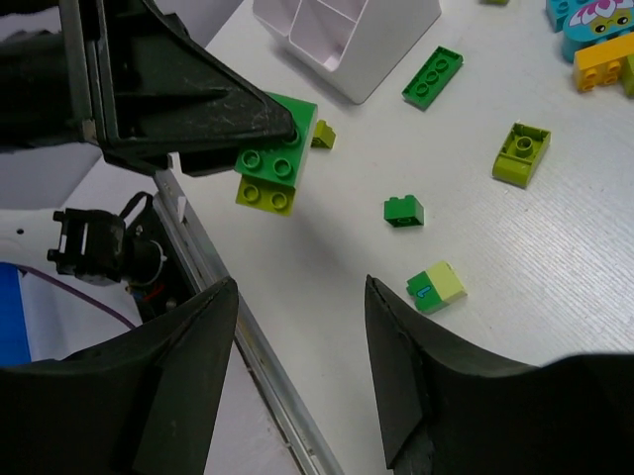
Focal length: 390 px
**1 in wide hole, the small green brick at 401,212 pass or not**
no

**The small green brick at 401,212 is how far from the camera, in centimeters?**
37.4 cm

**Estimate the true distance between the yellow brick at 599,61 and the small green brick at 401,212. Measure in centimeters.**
20.3 cm

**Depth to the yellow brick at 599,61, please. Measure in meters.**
0.319 m

